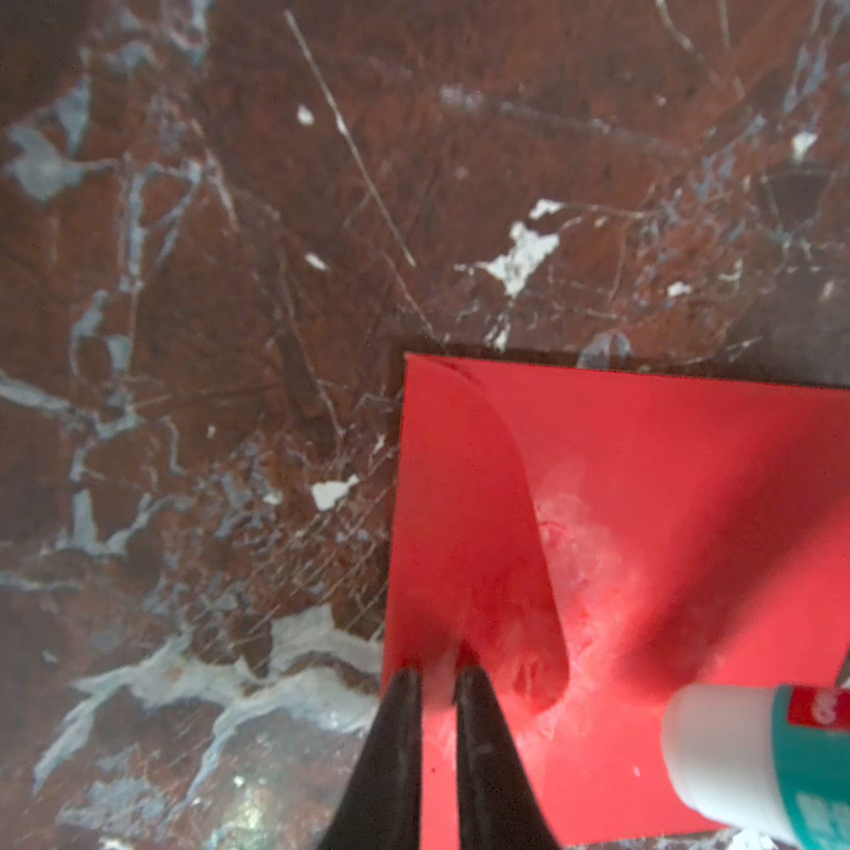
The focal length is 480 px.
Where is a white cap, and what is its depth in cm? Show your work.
Pixel: (719, 718)
Endpoints: (670, 776), (773, 760)
Apparent size = √((773 - 670)² + (776 - 760)²) = 104 px
Real size ≈ 1.9 cm
Distance = focal length × real size / apparent size = 480 × 1.9 / 104 = 8.8 cm
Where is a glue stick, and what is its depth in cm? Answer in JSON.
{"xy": [832, 768], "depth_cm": 7.0}
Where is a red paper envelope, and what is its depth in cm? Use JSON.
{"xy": [643, 535], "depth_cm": 9.6}
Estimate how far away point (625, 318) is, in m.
0.085
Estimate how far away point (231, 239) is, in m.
0.071
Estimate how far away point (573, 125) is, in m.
0.075
